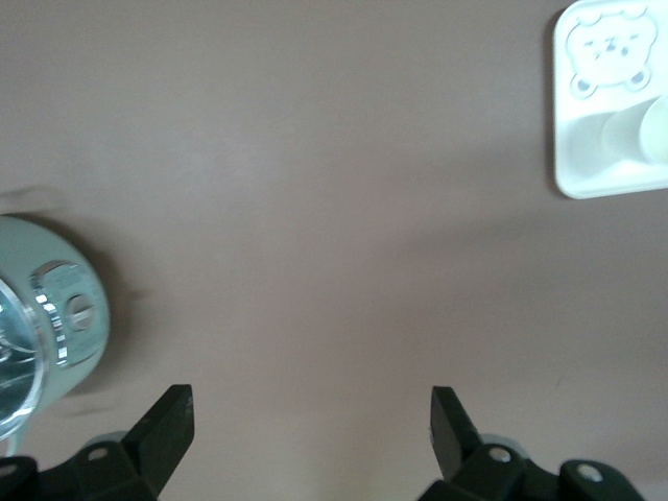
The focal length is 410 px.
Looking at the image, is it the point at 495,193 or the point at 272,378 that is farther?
the point at 272,378

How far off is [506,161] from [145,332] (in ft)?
1.728

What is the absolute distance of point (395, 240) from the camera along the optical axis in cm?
52.2

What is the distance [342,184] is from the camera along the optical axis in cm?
50.7

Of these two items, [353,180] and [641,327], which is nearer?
[353,180]

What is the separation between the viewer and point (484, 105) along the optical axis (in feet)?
1.586

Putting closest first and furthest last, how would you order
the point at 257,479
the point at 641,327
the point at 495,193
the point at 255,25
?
the point at 255,25, the point at 495,193, the point at 641,327, the point at 257,479

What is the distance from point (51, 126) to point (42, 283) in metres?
0.204

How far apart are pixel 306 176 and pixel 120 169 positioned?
0.771 feet

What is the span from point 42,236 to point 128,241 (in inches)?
3.68

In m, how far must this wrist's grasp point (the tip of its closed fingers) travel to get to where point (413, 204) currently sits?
0.384

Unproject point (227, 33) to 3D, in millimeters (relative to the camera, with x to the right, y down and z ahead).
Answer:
(-129, -259, 470)

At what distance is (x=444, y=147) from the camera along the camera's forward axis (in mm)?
495

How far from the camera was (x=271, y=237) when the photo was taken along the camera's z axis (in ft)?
1.717

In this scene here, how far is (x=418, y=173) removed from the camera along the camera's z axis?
503 millimetres

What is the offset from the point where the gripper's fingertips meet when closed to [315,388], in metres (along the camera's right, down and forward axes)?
(-0.020, 0.127, 0.406)

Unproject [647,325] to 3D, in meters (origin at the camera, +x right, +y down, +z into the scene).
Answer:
(0.419, 0.095, 0.542)

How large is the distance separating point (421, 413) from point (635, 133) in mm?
435

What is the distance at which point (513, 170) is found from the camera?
19.67 inches

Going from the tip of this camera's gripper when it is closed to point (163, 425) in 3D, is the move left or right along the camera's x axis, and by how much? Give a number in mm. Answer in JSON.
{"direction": "left", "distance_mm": 44}

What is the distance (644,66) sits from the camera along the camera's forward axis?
47.0 cm

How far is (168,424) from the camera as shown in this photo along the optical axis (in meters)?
0.130

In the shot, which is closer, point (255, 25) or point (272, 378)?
point (255, 25)

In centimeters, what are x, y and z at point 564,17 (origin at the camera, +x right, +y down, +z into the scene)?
(25.8, -27.1, 45.6)

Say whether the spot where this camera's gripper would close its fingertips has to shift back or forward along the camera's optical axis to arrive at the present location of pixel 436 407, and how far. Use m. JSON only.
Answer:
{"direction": "back", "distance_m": 0.024}

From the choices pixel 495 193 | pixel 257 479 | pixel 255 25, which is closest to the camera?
pixel 255 25

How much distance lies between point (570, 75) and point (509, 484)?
517 mm
